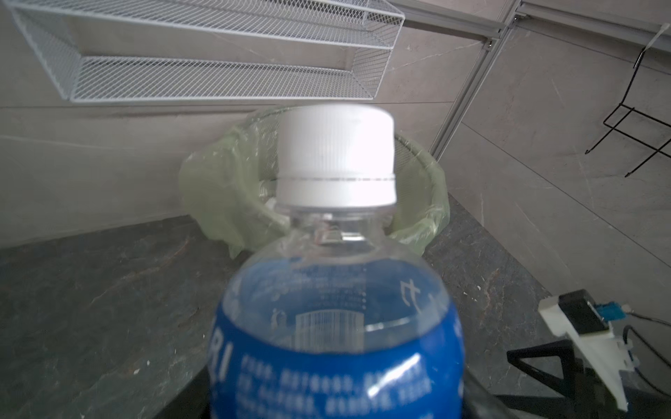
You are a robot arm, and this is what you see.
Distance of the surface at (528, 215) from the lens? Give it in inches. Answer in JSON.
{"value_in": 25.6}

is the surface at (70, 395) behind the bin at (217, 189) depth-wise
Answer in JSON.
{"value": true}

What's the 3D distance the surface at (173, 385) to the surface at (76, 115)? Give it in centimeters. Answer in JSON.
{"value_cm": 40.4}

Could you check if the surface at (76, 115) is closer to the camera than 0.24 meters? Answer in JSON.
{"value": false}

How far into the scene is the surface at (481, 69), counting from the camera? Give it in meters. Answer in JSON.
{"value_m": 0.669}

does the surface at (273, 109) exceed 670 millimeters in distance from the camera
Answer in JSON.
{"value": false}

